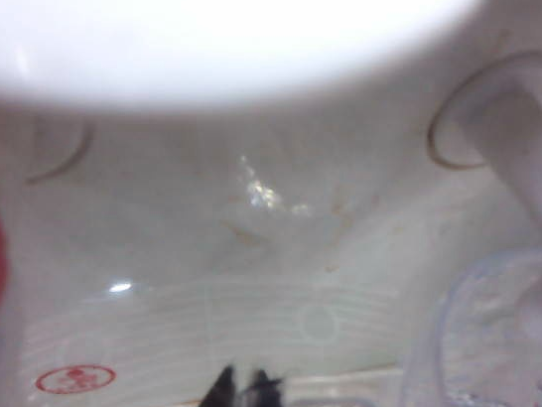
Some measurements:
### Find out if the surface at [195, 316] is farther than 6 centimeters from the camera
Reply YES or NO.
YES.

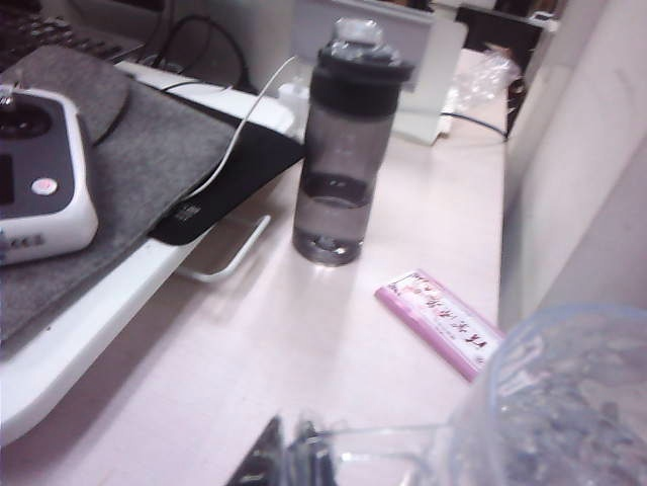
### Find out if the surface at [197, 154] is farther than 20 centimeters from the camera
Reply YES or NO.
YES.

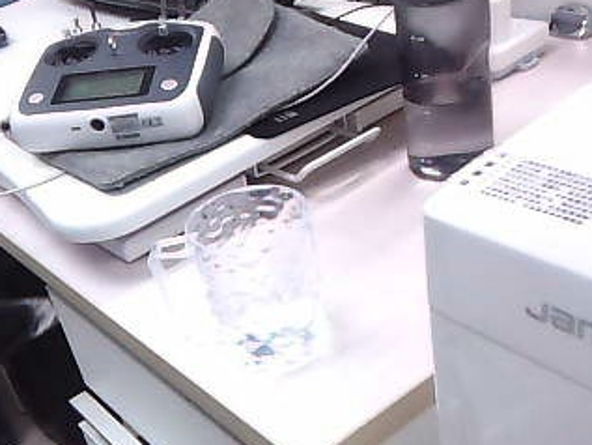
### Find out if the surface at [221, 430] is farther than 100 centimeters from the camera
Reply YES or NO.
NO.

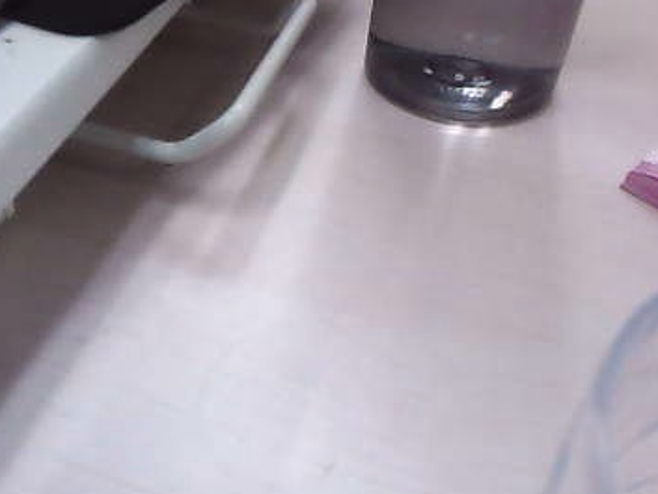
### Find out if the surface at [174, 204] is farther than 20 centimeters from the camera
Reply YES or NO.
YES.

